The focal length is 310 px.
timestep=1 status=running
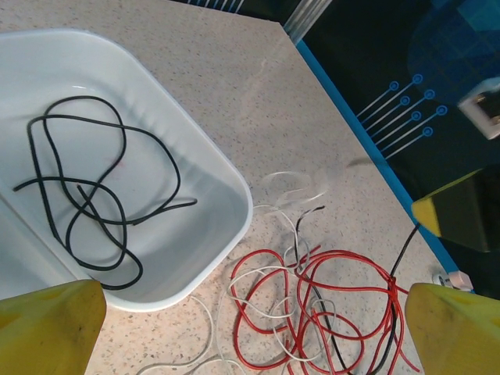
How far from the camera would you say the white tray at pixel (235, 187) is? 296 mm.
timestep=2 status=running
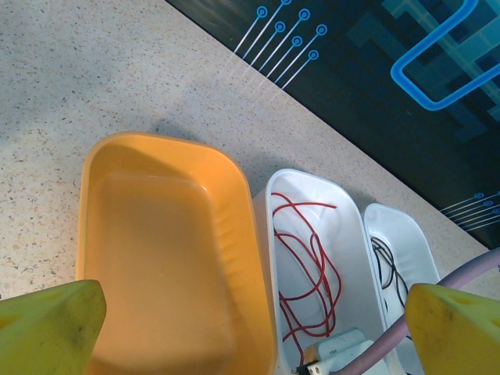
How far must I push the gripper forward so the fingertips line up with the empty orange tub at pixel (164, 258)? 176 mm.
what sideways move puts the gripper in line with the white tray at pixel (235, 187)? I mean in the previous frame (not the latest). Left by 20 mm.
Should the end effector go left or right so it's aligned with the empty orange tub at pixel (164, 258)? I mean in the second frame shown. Left.
